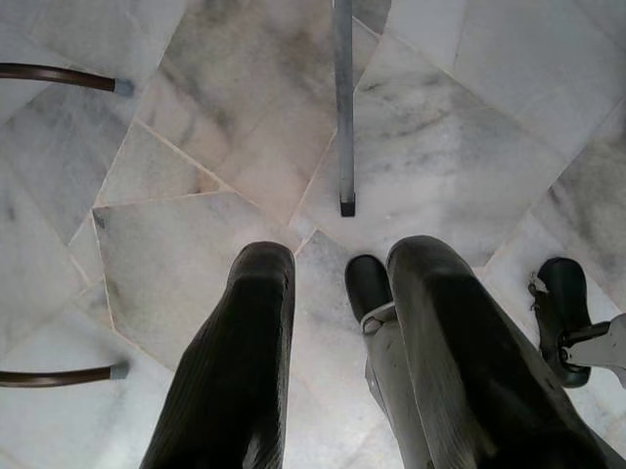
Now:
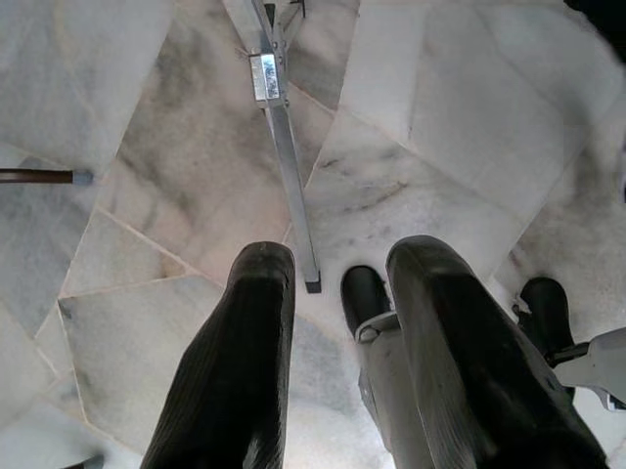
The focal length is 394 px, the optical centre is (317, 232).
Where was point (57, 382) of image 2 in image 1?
[87, 290]
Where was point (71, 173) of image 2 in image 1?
[114, 81]
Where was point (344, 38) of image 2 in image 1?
out of view
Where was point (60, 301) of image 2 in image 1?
[94, 210]
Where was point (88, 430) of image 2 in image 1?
[115, 339]
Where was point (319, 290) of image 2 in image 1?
[353, 214]
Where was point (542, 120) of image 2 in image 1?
[595, 53]
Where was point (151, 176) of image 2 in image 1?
[191, 91]
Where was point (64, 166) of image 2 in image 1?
[106, 75]
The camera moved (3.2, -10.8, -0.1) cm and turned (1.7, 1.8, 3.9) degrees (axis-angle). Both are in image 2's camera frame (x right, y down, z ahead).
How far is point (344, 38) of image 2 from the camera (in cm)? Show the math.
In image 1: out of view, so can't triangulate
Depth by eye ~ 63.7 cm
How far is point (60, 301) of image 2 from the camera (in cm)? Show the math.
In image 1: (94, 210)
Lens distortion: small
Corrected for the turn = (94, 210) rotated by (-1.7, -1.8, -3.9) degrees = (77, 237)
Parallax in y = 237 - 301 = -64 px
Pixels from centre = 237 - 232 = 5 px
Depth = (focal length * move down - pixels from centre * move ahead) / parallax = (394 * (-10.8) - 5 * (-0.1)) / (-64) = (-4255.2 - (-0.5)) / (-64) = -4254.7 / (-64) = 66.5 cm
